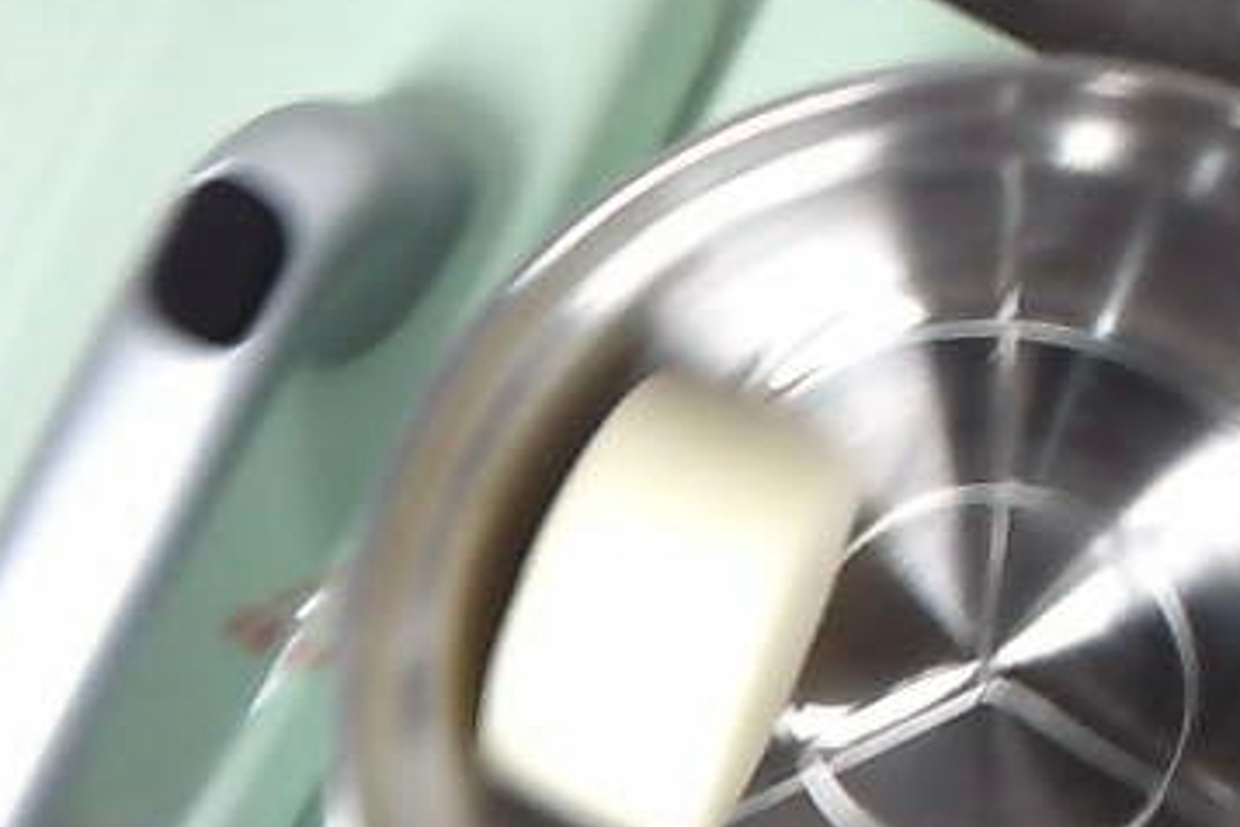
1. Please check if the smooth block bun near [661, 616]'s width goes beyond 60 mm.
No.
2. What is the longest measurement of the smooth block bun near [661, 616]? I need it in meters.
Maybe 0.060 m.
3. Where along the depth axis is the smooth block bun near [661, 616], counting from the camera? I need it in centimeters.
Maybe 19.0 cm.
